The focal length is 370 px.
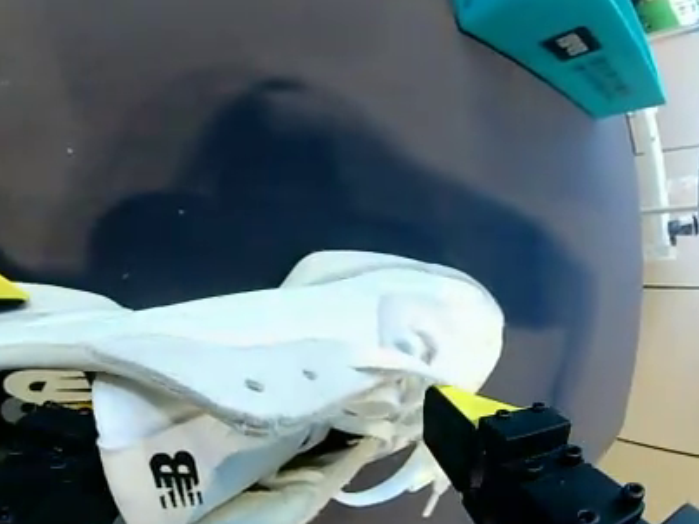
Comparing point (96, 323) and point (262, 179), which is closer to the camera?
point (96, 323)

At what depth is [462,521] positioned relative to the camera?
285mm

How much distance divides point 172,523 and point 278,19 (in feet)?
0.786

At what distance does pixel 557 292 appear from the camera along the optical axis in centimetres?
35.1

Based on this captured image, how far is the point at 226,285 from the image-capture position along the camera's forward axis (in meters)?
0.169

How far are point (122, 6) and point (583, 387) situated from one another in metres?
0.629

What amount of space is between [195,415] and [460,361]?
11.9 cm

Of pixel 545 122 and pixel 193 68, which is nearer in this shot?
pixel 193 68

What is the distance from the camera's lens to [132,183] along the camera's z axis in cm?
14.4

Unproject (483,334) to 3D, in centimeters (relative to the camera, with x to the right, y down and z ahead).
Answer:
(6.6, 3.5, 17.0)

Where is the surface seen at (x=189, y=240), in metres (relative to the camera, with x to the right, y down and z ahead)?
(-0.074, -0.010, 0.159)

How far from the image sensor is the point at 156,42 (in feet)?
0.475

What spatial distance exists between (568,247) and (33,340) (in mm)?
449

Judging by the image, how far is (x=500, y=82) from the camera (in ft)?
0.982

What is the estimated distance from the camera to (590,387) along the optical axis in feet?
1.451

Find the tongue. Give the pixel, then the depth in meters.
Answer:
(176, 462), 0.067 meters

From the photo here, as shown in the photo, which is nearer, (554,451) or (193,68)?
(554,451)

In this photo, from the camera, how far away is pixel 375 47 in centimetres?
21.9
